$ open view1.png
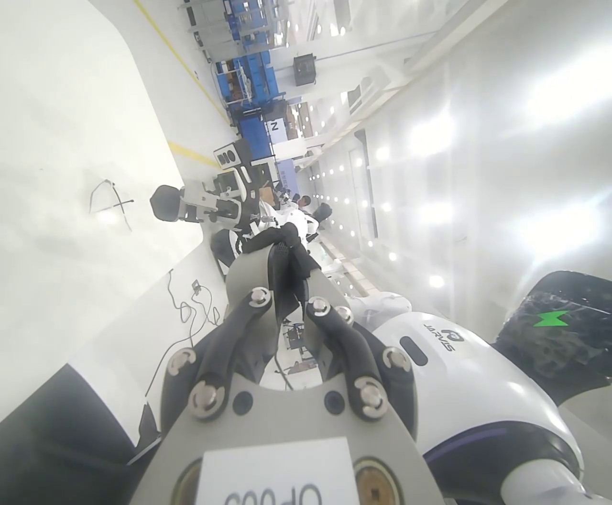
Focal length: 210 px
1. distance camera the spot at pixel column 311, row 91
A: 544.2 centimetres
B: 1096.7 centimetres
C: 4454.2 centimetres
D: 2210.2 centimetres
A
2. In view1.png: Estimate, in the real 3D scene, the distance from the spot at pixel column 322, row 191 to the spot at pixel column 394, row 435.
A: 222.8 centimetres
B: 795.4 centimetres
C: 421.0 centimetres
B
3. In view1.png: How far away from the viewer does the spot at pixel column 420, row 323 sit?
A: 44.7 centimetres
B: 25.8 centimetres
A
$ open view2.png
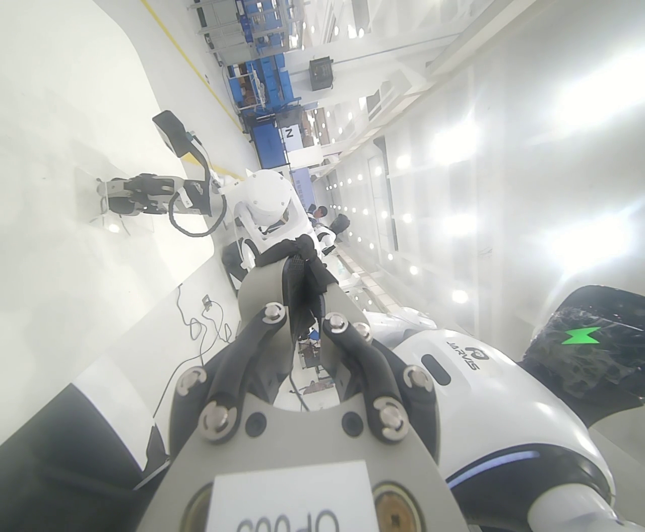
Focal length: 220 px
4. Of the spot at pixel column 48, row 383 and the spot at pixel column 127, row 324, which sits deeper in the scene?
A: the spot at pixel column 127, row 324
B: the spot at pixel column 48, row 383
A
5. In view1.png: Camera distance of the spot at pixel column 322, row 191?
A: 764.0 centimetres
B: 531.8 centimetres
A
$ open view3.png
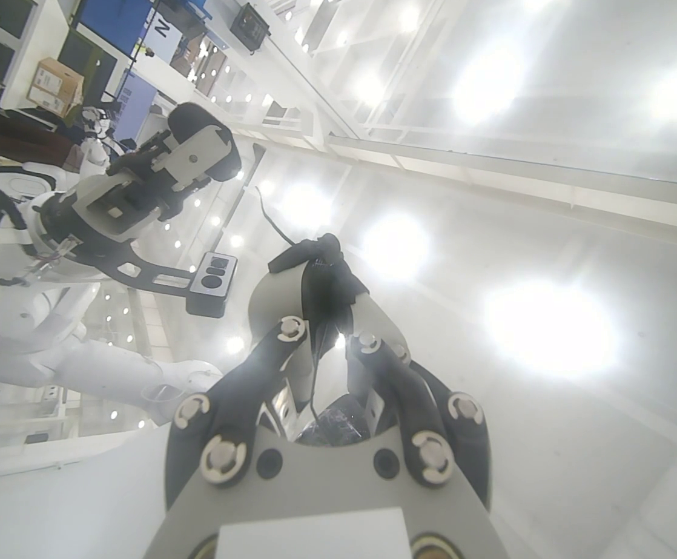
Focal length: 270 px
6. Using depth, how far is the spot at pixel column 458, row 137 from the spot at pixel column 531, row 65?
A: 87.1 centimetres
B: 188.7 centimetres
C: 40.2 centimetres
A
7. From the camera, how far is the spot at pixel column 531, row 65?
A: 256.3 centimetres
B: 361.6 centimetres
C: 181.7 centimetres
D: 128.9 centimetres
A
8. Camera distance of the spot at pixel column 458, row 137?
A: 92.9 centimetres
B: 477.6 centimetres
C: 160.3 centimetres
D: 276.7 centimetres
D
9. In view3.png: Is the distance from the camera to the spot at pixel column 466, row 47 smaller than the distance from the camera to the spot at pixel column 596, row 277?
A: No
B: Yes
A
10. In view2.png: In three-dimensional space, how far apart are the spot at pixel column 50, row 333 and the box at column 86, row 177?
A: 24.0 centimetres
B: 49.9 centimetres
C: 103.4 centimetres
A
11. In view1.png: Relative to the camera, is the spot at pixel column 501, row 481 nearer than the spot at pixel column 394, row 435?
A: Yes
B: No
B
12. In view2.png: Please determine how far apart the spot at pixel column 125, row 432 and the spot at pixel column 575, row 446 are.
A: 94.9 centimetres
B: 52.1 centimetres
A
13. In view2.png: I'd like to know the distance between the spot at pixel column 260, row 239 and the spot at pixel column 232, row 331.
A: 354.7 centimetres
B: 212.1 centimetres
B
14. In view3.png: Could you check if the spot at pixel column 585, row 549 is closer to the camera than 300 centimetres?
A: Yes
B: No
A
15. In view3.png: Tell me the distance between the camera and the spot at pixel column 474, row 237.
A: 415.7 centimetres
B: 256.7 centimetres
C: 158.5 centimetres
B
